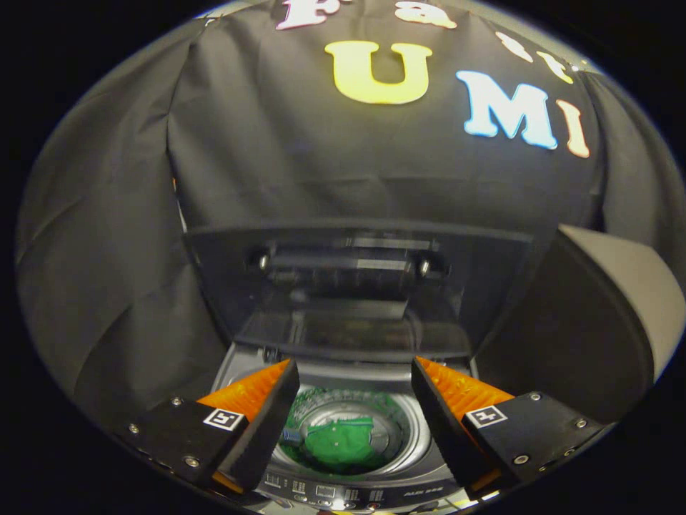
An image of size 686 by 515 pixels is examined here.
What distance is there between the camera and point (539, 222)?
0.613 m

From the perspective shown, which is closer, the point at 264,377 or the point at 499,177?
the point at 264,377

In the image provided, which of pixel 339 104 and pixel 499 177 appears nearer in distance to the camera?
pixel 339 104

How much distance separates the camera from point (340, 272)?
207mm

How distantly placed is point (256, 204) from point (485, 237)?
23.43 inches

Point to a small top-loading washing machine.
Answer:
(352, 493)

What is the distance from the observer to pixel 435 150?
0.573m

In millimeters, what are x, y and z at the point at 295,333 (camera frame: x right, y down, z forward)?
(-59, 105, 267)

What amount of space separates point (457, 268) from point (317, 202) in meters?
0.526

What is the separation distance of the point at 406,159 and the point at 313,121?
0.287 meters

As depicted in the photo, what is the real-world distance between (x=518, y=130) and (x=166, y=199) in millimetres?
1074

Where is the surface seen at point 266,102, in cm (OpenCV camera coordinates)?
(-21.4, -47.7, 46.9)

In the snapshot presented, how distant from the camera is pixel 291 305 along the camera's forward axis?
0.242m

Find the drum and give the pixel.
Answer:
(413,429)

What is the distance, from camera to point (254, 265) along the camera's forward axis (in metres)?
0.220

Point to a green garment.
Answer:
[338,443]

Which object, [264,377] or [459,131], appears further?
[459,131]

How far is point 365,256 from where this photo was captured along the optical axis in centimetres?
19.4

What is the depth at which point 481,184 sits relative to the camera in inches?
23.67

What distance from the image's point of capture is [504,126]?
483 mm
